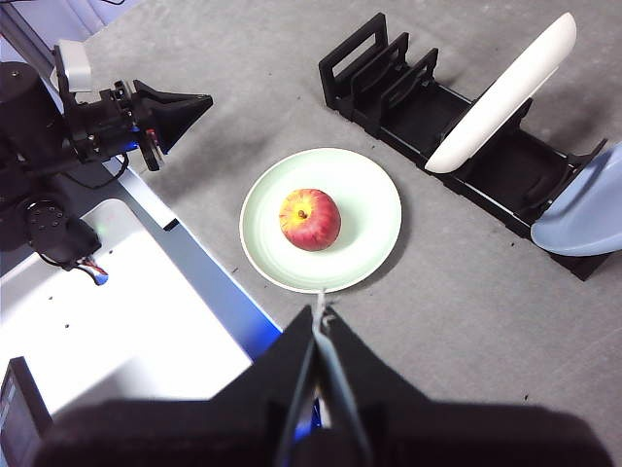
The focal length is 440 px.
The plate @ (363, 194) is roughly 7.8in across.
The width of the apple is 2.7in.
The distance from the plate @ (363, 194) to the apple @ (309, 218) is 4.1in.
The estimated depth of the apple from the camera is 19.1in.
